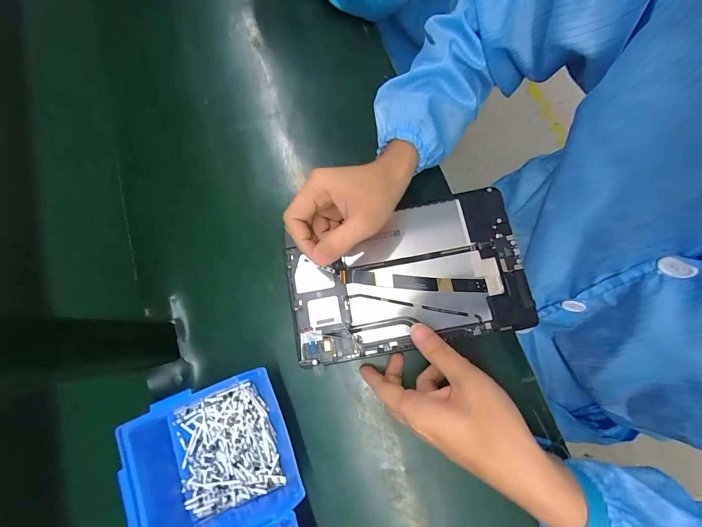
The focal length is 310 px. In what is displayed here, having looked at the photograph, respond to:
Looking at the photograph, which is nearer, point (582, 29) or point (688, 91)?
point (688, 91)

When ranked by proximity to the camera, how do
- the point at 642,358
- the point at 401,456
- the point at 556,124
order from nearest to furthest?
the point at 642,358 < the point at 401,456 < the point at 556,124

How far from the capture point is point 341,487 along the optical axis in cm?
31.7

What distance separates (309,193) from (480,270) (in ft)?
0.62

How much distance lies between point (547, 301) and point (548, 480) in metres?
0.19

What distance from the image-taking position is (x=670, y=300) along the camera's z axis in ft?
0.74

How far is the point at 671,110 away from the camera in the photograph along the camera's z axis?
0.672ft

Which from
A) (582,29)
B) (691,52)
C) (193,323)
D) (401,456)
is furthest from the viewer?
(193,323)

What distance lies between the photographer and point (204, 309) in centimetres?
36.2

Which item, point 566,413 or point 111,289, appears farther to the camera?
point 566,413

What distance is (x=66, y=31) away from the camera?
0.61 metres

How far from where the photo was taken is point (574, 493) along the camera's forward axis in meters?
0.20

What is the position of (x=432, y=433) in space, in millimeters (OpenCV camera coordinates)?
(61, 127, 233)

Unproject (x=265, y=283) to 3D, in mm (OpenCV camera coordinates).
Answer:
(-100, 23, 368)

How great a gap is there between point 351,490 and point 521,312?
0.25m

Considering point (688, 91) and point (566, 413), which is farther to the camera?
point (566, 413)

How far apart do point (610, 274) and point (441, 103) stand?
0.22m

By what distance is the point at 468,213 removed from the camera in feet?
1.10

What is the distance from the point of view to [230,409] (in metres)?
0.33

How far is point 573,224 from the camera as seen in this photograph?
11.40 inches

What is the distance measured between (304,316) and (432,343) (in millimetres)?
138

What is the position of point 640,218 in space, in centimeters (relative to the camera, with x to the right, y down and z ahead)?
(21.7, -3.4, 23.4)

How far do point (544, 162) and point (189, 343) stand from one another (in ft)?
1.74
